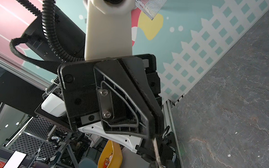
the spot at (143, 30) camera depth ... 649 mm
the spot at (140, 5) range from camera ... 484 mm
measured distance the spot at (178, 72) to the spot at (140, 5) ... 355 mm
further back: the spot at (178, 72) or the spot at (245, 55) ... The spot at (178, 72)
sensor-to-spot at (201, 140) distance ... 461 mm
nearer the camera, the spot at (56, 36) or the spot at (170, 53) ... The spot at (56, 36)
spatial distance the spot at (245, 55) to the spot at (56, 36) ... 560 mm
